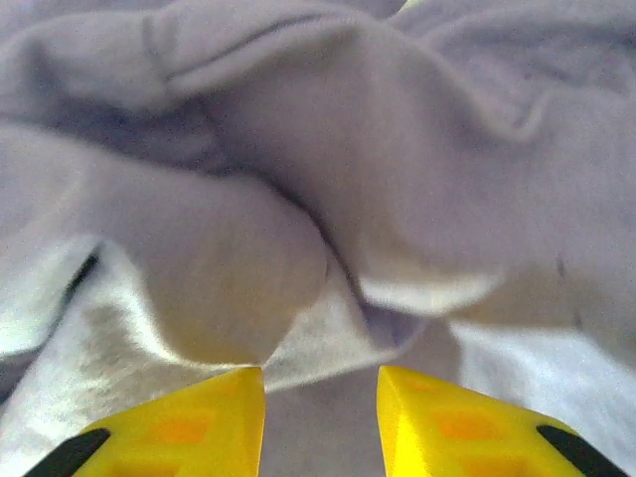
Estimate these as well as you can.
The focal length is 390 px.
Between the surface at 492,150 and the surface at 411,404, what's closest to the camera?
surface at 411,404
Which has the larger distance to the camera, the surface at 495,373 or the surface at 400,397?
surface at 495,373
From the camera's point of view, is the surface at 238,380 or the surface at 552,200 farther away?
surface at 552,200
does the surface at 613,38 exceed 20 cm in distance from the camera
no
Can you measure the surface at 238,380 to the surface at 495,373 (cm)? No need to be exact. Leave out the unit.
9
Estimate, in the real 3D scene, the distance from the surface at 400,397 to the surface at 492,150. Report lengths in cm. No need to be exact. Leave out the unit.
8
